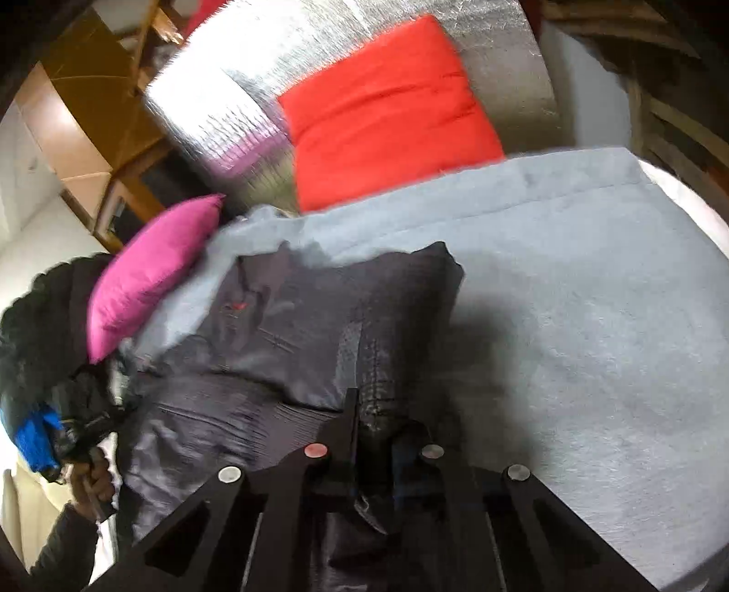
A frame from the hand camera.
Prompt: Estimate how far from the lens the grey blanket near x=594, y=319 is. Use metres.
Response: Roughly 0.132 metres.

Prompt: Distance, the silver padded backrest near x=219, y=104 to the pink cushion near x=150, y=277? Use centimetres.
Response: Roughly 55.3 centimetres.

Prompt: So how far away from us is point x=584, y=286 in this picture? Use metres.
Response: Roughly 0.148 metres.

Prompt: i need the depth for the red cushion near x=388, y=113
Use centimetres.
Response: Roughly 43.7 centimetres.

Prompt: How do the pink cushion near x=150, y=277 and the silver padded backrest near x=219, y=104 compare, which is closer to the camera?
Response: The pink cushion.

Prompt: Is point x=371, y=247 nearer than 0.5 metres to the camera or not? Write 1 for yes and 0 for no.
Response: 1

